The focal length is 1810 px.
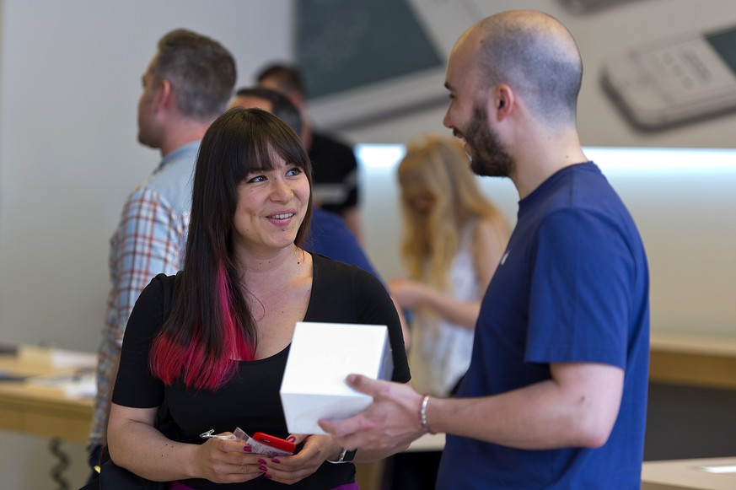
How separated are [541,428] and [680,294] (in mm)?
6042

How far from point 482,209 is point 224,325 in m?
3.47

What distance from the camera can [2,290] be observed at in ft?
27.6

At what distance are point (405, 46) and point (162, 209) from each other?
5.93 metres

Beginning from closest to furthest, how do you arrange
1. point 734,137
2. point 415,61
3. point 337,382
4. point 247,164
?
point 337,382 < point 247,164 < point 734,137 < point 415,61

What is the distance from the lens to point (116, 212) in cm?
918

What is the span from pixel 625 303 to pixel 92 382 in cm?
465

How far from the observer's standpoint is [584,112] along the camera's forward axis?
8.84 meters

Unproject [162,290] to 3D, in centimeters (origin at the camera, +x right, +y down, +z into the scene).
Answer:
(-40, 9, 348)

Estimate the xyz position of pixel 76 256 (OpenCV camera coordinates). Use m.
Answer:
(-1.43, 0.06, 8.87)

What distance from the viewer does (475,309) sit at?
21.2 ft

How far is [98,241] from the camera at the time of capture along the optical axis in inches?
356

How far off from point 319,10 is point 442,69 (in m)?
1.23

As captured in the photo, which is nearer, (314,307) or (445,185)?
(314,307)

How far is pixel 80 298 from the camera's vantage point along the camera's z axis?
29.3ft

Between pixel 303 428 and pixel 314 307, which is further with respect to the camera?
pixel 314 307

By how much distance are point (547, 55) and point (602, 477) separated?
688mm

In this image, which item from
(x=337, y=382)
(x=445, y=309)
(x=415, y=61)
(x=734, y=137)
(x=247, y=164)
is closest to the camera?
(x=337, y=382)

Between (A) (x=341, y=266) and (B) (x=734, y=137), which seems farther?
(B) (x=734, y=137)

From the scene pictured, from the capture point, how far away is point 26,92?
27.2 feet

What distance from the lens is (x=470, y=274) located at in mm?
6652

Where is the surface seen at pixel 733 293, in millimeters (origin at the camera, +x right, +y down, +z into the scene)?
(1652, 221, 8180)

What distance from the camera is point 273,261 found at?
3535mm
